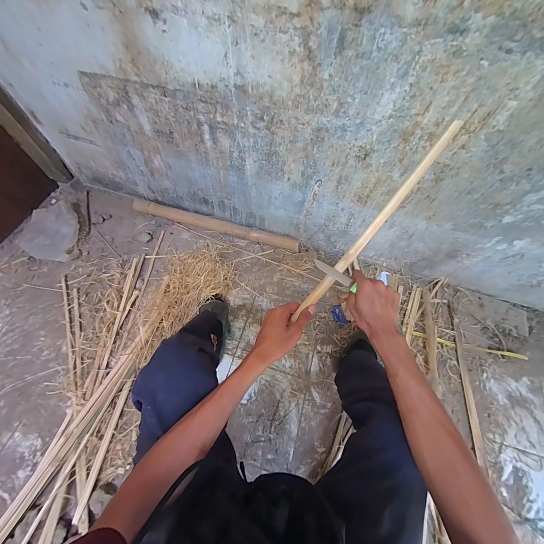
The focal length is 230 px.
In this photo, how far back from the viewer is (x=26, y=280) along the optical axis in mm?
1080

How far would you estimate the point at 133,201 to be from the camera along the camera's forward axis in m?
1.229

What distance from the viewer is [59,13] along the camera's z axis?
66.7 cm

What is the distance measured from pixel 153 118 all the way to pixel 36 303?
959 millimetres

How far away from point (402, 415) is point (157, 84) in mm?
1057

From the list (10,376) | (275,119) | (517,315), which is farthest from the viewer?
(517,315)

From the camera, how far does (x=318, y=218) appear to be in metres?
1.016

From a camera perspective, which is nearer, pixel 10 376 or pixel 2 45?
pixel 2 45

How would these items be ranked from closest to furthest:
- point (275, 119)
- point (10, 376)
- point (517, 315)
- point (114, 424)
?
point (275, 119) < point (114, 424) < point (10, 376) < point (517, 315)

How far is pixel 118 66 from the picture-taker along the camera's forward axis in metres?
0.729

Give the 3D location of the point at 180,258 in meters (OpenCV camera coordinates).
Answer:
(-0.401, -0.060, 1.021)

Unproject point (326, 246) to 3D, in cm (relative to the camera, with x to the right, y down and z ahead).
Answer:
(27.1, -12.8, 115.8)

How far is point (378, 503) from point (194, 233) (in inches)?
45.70

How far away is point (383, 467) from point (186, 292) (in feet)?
2.745

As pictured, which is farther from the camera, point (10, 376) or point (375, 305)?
point (10, 376)

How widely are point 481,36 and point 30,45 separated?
1248 millimetres

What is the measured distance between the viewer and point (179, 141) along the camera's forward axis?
0.892m

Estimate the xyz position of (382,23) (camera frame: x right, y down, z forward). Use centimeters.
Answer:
(23.1, -52.0, 49.0)

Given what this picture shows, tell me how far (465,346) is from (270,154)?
3.701 feet

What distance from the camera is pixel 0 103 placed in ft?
3.116

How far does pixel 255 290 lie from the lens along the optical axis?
1.073m

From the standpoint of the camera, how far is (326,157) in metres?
0.773

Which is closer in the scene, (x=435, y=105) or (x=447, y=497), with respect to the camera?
(x=447, y=497)
